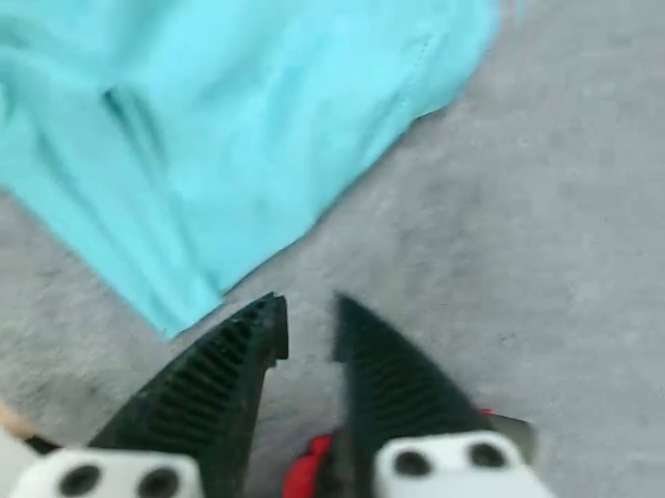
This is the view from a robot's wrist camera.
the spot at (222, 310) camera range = 22.2 cm
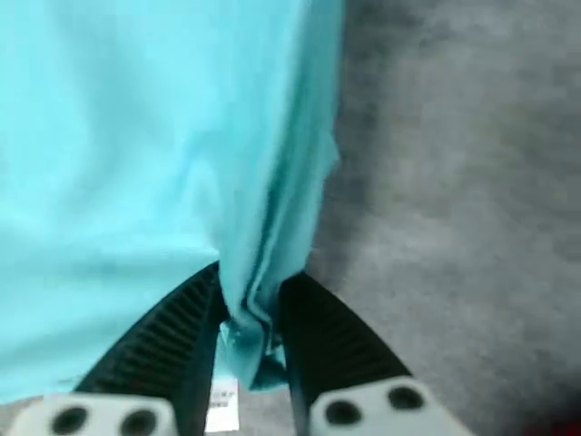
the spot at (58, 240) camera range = 12.7 cm
